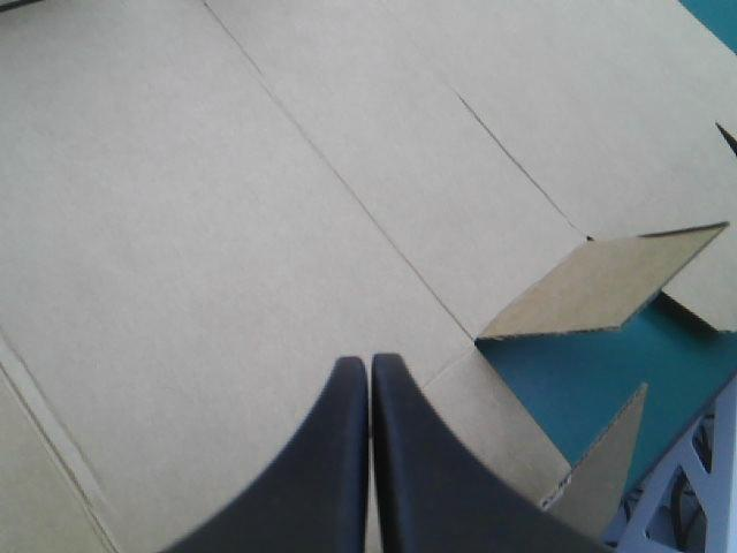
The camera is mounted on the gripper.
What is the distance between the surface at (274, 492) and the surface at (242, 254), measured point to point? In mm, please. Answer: 222 mm
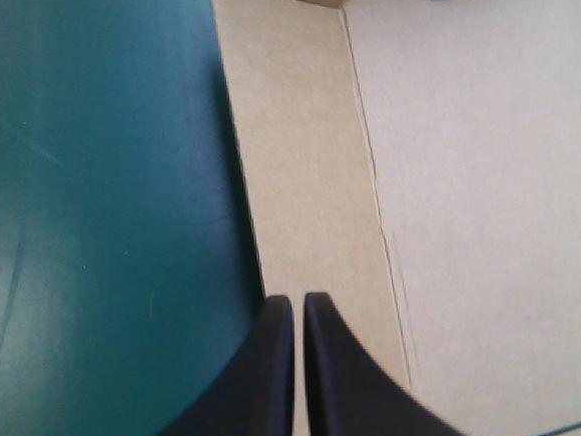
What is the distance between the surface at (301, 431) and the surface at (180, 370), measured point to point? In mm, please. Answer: 75 mm
